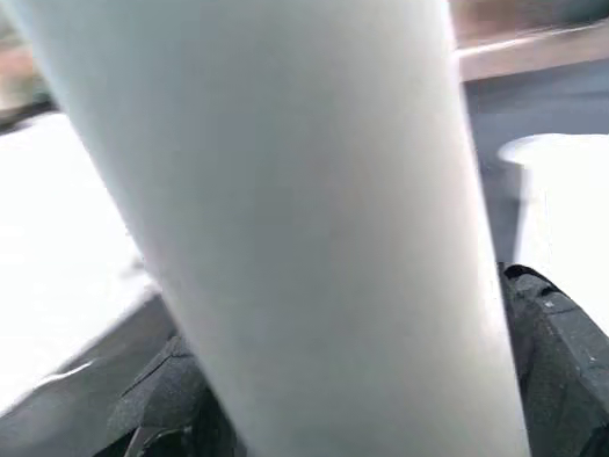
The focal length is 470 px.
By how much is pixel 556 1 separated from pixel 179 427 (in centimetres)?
102.3

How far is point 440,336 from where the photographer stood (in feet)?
0.181

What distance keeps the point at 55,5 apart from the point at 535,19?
1.013 m

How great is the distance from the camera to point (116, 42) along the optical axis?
0.047 metres

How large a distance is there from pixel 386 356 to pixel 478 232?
0.065 feet

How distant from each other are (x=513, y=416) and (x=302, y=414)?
1.23 inches

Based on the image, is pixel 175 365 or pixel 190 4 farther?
pixel 175 365

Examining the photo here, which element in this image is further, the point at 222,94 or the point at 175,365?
the point at 175,365

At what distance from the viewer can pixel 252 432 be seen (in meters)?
0.062

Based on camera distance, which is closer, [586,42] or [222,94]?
[222,94]

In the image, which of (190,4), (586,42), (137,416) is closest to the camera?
(190,4)

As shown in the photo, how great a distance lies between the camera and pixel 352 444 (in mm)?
57

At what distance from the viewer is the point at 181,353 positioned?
0.075 m

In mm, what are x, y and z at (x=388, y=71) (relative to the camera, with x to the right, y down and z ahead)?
(9, -16, 49)

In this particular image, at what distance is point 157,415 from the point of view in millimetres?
64

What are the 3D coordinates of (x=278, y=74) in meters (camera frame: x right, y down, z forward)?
(-0.002, -0.015, 0.046)

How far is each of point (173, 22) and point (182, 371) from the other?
4.8 centimetres

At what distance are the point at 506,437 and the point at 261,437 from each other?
34 millimetres

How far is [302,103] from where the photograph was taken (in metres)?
0.047

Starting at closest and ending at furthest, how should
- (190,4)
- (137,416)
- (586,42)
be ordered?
(190,4), (137,416), (586,42)

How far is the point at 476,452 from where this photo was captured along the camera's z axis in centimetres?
6.0

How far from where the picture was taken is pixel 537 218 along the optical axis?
1.044ft

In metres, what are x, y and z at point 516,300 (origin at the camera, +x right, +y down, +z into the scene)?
(0.035, 0.012, 0.075)
